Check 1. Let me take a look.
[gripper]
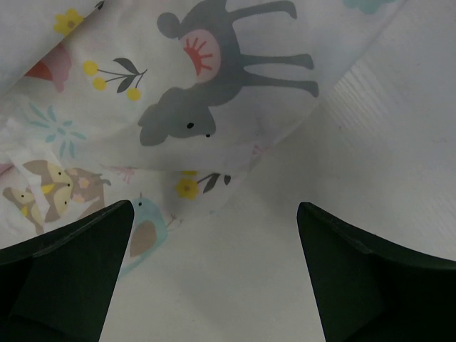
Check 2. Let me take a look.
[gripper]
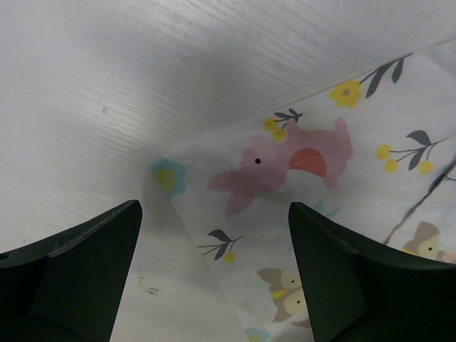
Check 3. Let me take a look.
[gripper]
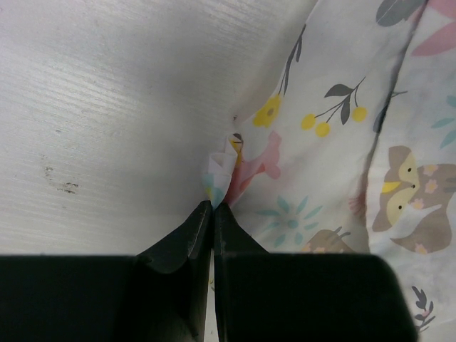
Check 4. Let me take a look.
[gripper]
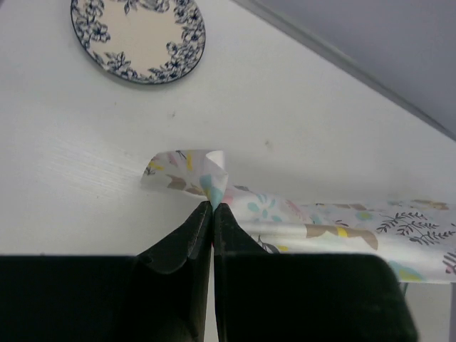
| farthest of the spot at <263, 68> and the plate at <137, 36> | The spot at <263, 68> |
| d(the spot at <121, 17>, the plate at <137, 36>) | 0.039 m |
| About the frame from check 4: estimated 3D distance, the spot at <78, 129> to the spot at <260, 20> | 0.428 m |
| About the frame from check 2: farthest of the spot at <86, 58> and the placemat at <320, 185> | The placemat at <320, 185> |
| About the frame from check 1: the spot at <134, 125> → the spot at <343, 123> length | 0.127 m |
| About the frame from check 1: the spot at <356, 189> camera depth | 0.182 m |
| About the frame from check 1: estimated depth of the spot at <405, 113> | 0.161 m |
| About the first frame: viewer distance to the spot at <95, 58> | 0.152 m |
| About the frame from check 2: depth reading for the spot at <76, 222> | 0.162 m |
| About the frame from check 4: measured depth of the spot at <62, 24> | 0.431 m |
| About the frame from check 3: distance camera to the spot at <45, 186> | 0.126 m |
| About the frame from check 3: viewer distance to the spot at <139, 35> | 0.105 m |
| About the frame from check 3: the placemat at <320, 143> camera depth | 0.140 m |
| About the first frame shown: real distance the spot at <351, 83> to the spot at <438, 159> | 0.071 m |
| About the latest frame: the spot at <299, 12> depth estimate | 0.591 m |
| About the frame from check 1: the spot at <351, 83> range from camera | 0.161 m |
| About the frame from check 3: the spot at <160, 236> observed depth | 0.150 m |
